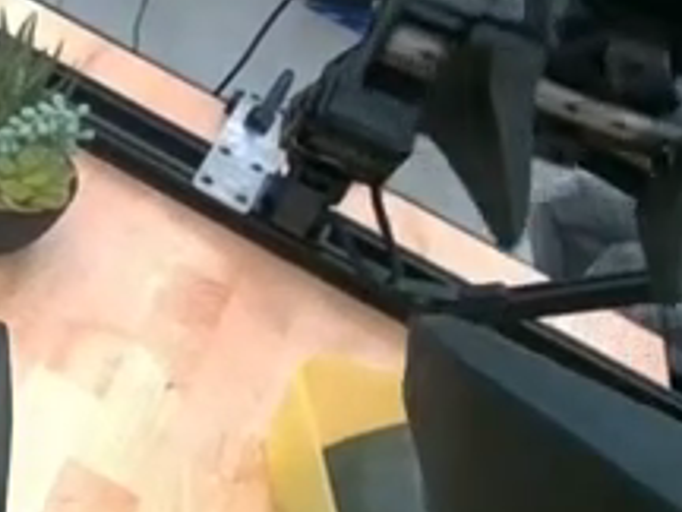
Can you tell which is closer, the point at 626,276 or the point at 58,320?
the point at 58,320

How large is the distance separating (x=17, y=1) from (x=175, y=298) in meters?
0.382

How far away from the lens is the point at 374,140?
2.475ft

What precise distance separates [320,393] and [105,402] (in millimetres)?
135

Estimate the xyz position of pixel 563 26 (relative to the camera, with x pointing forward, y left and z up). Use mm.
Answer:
(430, -85, 92)

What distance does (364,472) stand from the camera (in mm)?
640

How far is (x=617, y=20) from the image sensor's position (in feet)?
1.396

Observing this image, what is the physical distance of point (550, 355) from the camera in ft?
2.929

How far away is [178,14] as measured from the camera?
10.314ft

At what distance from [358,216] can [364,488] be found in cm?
33.4

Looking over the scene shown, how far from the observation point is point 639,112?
1.430 feet

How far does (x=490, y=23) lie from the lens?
0.420 metres

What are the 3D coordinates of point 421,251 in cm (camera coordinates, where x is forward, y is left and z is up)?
(93.2, -6.4, 0.5)

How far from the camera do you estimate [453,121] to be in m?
0.431

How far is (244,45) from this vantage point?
125.01 inches

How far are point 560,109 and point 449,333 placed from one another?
344 millimetres

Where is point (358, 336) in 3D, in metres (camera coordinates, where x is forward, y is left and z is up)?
(0.817, -0.009, -0.061)

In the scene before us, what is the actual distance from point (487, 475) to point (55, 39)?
88.5 centimetres

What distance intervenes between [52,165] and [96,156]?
0.170 metres
